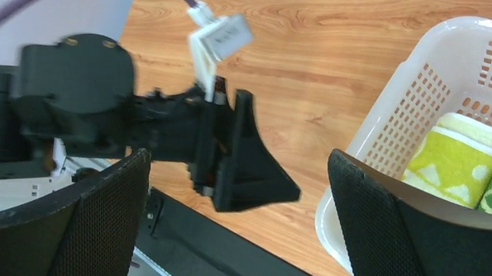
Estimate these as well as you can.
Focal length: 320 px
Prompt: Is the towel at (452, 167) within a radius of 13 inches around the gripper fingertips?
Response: yes

